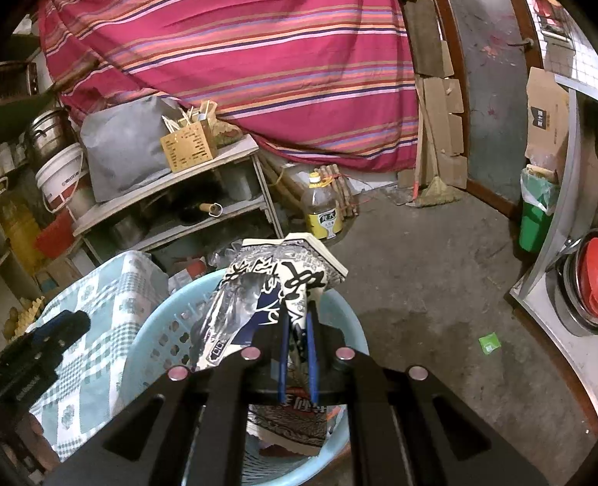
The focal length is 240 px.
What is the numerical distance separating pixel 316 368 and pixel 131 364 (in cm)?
22.8

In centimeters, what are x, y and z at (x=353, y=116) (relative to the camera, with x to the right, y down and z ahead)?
(26.8, -62.0, 102.2)

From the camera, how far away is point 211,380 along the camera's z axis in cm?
6.2

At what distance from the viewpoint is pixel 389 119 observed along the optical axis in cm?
107.8

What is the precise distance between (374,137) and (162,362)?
126.4 cm

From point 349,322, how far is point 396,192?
133.8cm

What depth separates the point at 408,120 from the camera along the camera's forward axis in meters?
1.124

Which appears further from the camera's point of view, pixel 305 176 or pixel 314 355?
pixel 305 176

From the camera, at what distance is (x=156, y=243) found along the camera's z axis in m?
0.772

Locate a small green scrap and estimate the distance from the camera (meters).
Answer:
[489, 342], 0.513 meters

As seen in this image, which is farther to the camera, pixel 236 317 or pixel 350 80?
pixel 350 80

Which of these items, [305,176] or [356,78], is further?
[305,176]

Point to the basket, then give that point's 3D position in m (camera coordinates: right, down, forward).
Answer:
[157,340], at (-0.168, 0.115, 0.228)

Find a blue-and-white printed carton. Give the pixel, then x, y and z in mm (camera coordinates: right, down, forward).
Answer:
[280, 286], at (-10, 23, 125)

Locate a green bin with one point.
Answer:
(534, 216)

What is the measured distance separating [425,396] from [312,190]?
99.4 centimetres

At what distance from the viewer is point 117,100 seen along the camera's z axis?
0.658 m

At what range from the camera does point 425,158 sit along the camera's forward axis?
1188mm

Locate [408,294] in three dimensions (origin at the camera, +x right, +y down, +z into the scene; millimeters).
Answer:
(397, 185, 782)

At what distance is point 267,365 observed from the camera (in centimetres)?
7.4

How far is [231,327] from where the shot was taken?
127 millimetres
